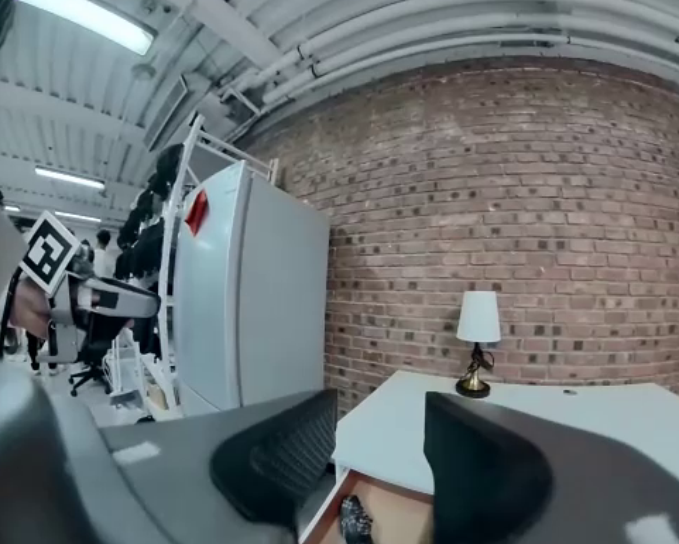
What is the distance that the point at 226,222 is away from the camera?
2.182 feet

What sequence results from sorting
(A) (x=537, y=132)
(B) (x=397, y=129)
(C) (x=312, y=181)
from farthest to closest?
(C) (x=312, y=181) → (B) (x=397, y=129) → (A) (x=537, y=132)

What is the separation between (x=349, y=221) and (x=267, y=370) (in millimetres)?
810

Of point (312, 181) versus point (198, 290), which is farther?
point (312, 181)

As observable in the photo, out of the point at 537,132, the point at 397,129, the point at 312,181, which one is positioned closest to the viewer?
the point at 537,132

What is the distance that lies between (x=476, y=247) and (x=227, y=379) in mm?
1035

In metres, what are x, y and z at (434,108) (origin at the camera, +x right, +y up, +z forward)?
(0.467, 0.894, 0.934)

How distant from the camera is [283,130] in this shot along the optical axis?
5.252 feet

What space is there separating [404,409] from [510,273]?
657 mm

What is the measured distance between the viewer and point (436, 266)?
861 mm

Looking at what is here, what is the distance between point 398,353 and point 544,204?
92.1cm

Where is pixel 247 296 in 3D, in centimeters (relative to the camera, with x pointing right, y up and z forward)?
(-30.5, -7.6, 70.1)

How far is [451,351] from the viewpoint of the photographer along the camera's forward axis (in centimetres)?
78.4

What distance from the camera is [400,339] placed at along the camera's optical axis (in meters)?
0.916

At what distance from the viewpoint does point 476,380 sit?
0.606 m

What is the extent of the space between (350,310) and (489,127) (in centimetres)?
113.9

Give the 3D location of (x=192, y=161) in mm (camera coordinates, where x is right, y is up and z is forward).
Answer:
(-900, 663, 1142)

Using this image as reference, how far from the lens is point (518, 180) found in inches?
27.19

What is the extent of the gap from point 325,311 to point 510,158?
3.881 ft

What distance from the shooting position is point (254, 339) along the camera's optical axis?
0.715 m

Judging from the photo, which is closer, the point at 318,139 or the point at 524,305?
the point at 524,305

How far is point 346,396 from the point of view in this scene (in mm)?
1037
